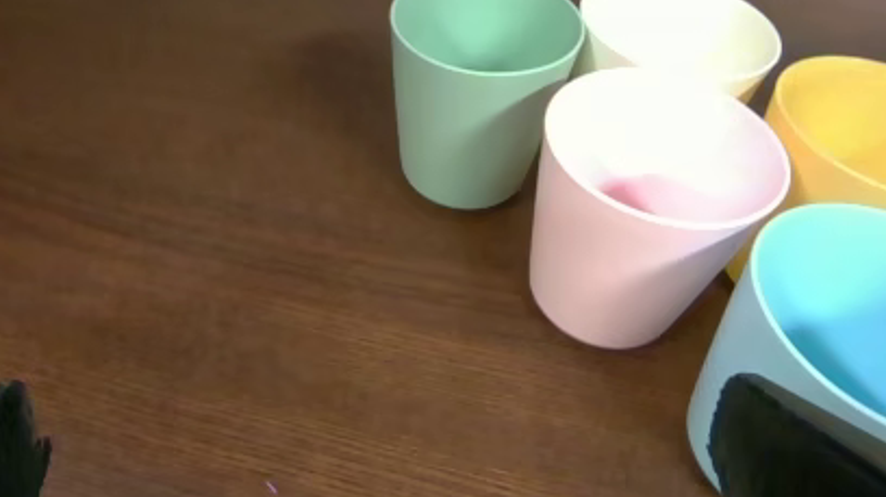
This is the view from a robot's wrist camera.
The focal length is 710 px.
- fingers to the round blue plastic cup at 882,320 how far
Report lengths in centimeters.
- About 20.2cm.
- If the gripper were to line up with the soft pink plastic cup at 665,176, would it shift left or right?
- Right.
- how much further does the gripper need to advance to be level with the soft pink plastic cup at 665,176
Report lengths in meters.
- About 0.171m.
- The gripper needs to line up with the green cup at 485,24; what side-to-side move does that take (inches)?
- 1.7in to the right.
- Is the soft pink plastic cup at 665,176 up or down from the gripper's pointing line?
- Down.
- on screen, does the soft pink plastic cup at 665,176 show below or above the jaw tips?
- Above.
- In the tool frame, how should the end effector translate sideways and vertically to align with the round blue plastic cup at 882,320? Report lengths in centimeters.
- 15.7cm to the right / 6.8cm down.
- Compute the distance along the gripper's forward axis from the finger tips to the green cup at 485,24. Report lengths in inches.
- About 9.3in.
